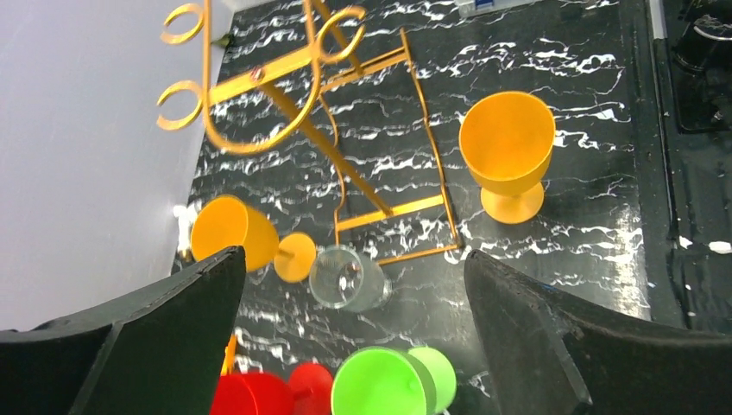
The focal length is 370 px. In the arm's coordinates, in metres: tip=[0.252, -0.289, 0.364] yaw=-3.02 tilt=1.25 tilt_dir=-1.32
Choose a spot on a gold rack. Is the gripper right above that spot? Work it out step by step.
Gold rack: pixel (260, 78)
Where the gripper would land: (465, 316)
Error right in the image ≈ -0.068 m
Error up in the image ≈ 0.117 m
Image right, in the arm's axes = (cos(yaw), sin(yaw)) = (cos(-3.02), sin(-3.02)) = (-0.993, -0.121)
Image up, in the arm's axes = (-sin(yaw), cos(yaw)) = (0.121, -0.993)
Move = error right × image right + error up × image up = -0.068 × (-0.993, -0.121) + 0.117 × (0.121, -0.993) = (0.082, -0.108) m
Target = tip + move = (0.252, -0.289) + (0.082, -0.108) = (0.334, -0.397) m
Length of the move = √(0.082² + (-0.108)²) = 0.136 m
Lined up (within 0.02 m)? 0.136 ≥ 0.02, so no
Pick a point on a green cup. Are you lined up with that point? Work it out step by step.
Green cup: pixel (392, 382)
Where the gripper would land: (465, 316)
Error right in the image ≈ -0.062 m
Error up in the image ≈ -0.067 m
Image right, in the arm's axes = (cos(yaw), sin(yaw)) = (cos(-3.02), sin(-3.02)) = (-0.993, -0.121)
Image up, in the arm's axes = (-sin(yaw), cos(yaw)) = (0.121, -0.993)
Move = error right × image right + error up × image up = -0.062 × (-0.993, -0.121) + (-0.067) × (0.121, -0.993) = (0.053, 0.074) m
Target = tip + move = (0.252, -0.289) + (0.053, 0.074) = (0.305, -0.215) m
Length of the move = √(0.053² + 0.074²) = 0.091 m
Lined up (within 0.02 m)? 0.091 ≥ 0.02, so no
